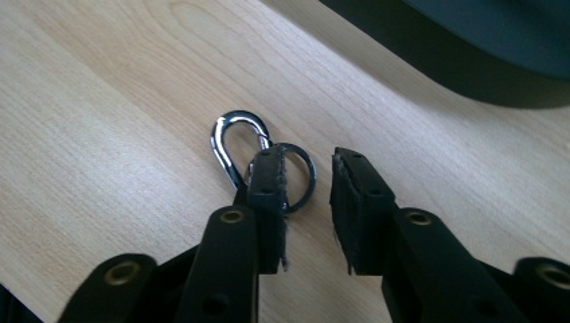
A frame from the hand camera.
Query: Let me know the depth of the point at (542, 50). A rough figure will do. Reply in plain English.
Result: Its depth is about 5 inches.
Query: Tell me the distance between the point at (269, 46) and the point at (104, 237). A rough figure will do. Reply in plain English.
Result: Looks like 4 inches.
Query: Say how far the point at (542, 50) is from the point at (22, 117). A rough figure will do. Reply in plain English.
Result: Roughly 9 inches.
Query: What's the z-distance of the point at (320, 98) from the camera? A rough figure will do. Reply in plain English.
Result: 5 inches, roughly.
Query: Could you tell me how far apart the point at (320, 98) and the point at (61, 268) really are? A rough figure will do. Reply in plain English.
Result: I'd say 5 inches.
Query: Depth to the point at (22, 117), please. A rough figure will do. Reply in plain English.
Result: Somewhere near 5 inches.
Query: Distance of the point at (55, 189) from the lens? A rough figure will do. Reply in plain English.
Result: I'd say 5 inches.
